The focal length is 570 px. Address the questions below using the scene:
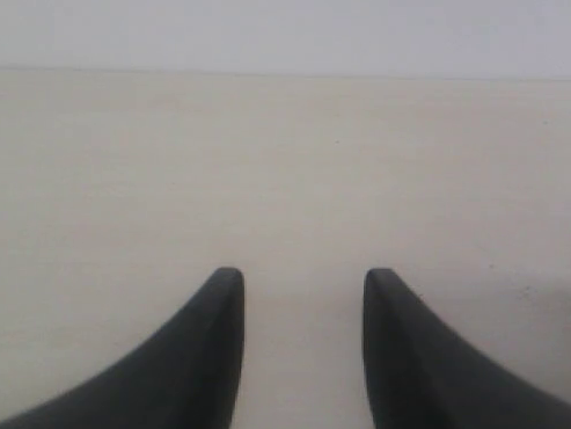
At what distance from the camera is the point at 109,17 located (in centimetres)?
62.7

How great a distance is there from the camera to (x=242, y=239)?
0.426 metres

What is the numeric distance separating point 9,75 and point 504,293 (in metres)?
0.566

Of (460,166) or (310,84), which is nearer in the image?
(460,166)

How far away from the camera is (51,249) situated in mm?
415

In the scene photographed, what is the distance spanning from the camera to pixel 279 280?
0.391 meters

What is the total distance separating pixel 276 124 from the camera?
0.573 metres

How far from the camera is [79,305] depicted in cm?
37.3

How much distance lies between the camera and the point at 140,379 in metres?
0.074

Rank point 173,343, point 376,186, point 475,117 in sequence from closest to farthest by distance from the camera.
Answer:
point 173,343
point 376,186
point 475,117

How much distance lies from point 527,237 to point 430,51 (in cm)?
30.2

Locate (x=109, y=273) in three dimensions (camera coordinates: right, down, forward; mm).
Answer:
(-118, 39, 396)

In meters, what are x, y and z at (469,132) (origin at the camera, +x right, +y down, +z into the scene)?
(0.185, -0.082, 0.563)

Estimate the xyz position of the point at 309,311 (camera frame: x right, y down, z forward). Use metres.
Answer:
(0.016, 0.062, 0.369)

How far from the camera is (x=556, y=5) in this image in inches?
24.24

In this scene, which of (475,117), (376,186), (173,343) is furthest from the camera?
(475,117)

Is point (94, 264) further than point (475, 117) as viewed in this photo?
No

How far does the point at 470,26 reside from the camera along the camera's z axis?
631mm

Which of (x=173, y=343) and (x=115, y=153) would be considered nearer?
(x=173, y=343)

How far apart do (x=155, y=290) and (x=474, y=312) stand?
206mm

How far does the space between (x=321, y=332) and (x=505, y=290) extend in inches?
5.13

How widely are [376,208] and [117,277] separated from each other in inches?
7.99

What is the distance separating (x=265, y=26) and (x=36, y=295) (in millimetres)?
388
